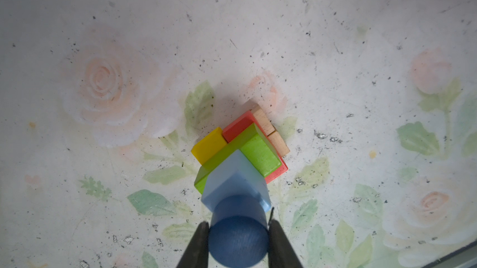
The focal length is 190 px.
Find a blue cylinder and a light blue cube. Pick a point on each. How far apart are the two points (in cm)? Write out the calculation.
Blue cylinder: at (239, 232), depth ≈ 8.8 cm
Light blue cube: at (235, 178), depth ≈ 10.4 cm
Difference across the image ≈ 1.9 cm
Depth difference = 10.4 - 8.8 = 1.6 cm
Total distance = √(difference across the image² + depth difference²) = √(1.9² + 1.6²) = 2.5 cm
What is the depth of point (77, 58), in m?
0.17
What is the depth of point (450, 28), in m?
0.17
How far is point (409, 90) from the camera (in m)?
0.18
